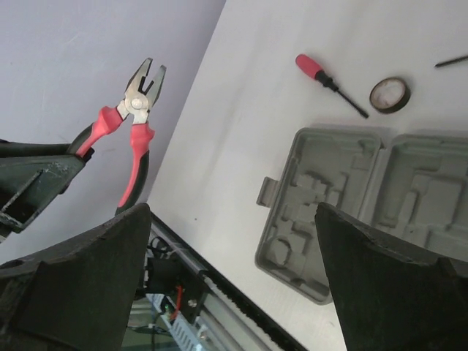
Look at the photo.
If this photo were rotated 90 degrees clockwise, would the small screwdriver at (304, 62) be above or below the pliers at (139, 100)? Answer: below
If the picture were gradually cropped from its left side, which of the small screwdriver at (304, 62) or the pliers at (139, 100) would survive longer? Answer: the small screwdriver
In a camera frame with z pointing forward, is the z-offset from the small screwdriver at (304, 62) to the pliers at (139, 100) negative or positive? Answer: negative
